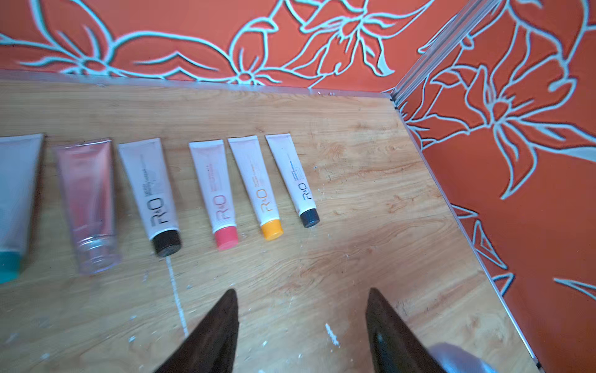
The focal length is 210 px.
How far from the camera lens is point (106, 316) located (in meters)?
0.214

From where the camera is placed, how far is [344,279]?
32.3cm

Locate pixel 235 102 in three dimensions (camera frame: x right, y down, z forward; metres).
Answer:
(-0.121, -0.140, 0.395)

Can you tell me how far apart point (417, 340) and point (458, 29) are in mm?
666

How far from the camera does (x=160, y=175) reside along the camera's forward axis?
0.279 metres

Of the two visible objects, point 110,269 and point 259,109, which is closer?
point 110,269

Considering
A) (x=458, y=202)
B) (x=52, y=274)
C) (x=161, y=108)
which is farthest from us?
(x=458, y=202)

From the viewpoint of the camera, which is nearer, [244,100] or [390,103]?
[244,100]

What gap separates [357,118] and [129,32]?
17.24 inches

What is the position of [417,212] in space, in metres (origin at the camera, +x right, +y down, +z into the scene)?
(0.251, 0.061, 0.442)

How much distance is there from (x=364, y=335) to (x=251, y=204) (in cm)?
24.2

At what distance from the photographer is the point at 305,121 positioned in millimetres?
439

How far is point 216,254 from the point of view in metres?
0.275

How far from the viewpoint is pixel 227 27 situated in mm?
333

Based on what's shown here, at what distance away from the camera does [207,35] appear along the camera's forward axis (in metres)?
0.332

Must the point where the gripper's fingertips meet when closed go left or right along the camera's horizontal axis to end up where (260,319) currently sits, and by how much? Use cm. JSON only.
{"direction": "left", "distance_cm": 4.9}

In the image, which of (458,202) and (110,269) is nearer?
(110,269)

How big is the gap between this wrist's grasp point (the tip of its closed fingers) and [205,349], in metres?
0.042

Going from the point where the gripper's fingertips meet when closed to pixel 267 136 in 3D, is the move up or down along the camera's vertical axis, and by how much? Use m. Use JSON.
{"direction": "up", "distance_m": 0.128}

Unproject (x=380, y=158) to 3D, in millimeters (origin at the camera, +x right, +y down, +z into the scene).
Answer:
(184, -50, 473)

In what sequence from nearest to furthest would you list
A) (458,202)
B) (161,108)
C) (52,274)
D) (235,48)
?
(52,274)
(161,108)
(235,48)
(458,202)

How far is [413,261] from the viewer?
15.11 inches

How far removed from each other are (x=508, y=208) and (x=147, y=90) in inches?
29.78

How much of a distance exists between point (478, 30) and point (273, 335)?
69.7 centimetres

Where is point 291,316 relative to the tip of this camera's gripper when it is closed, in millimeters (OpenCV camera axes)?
(-10, 115, 180)

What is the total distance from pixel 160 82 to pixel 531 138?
71.7 cm

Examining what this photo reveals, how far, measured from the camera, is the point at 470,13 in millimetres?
466
